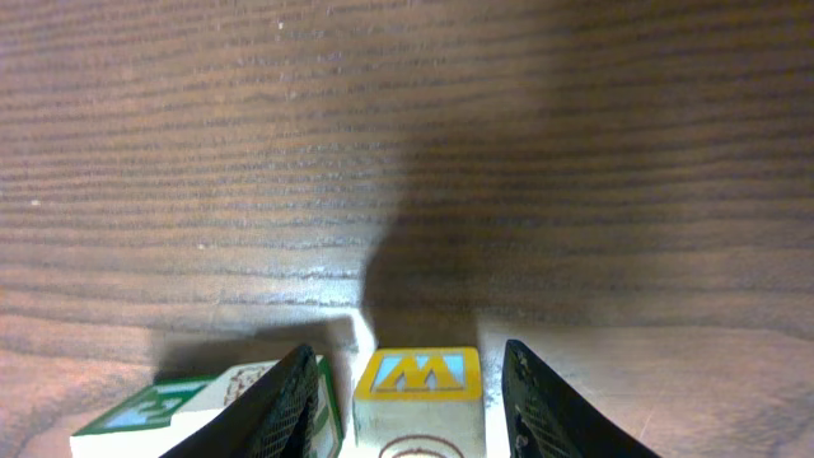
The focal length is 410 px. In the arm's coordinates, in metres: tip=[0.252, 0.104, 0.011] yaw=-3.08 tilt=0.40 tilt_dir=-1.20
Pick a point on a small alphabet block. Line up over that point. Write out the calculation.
Small alphabet block: pixel (420, 388)
Spot straight below the gripper: (402, 378)
Gap right in the image ~ 0.004 m
Gap up in the image ~ -0.002 m
Image right, in the arm's axes = (cos(yaw), sin(yaw)) = (cos(-3.08), sin(-3.08)) = (-0.998, -0.062)
Image up, in the arm's axes = (-sin(yaw), cos(yaw)) = (0.062, -0.998)
Move = gap right * image right + gap up * image up = 0.004 * (-0.998, -0.062) + (-0.002) * (0.062, -0.998) = (-0.004, 0.002) m
Goal = tip + move = (0.252, 0.104) + (-0.004, 0.002) = (0.248, 0.106) m
Length of the move = sqrt((-0.004)**2 + 0.002**2) = 0.004 m
Lined up before the move (within 0.02 m)? 0.004 < 0.02, so yes
